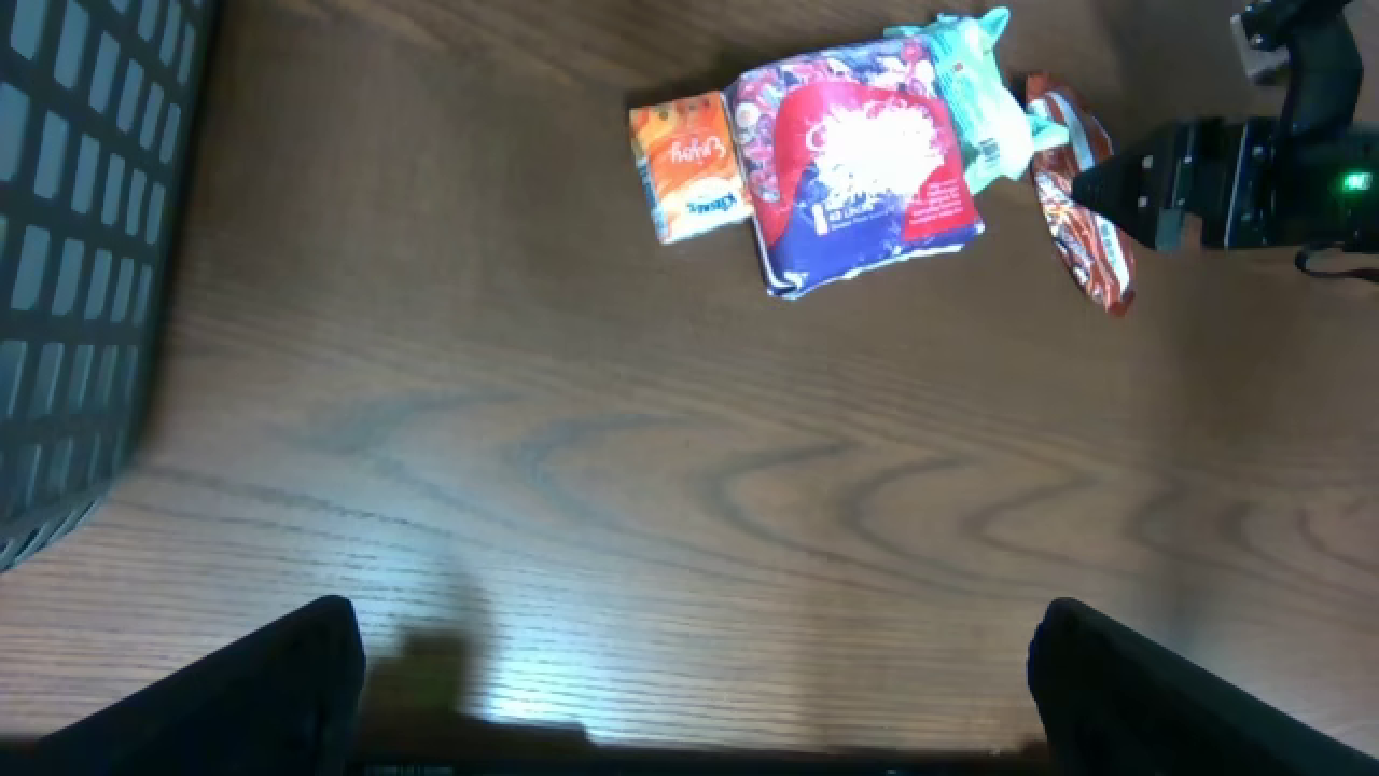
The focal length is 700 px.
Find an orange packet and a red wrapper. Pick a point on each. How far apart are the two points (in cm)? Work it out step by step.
Orange packet: at (681, 132), depth ≈ 38.5 cm
Red wrapper: at (1093, 246), depth ≈ 48.1 cm
Offset across the image ≈ 28.6 cm
Depth offset = 48.1 - 38.5 = 9.6 cm
Distance = √(offset across the image² + depth offset²) = √(28.6² + 9.6²) = 30.2 cm
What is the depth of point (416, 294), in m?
0.383
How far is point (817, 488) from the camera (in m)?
0.447
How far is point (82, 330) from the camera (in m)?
0.268
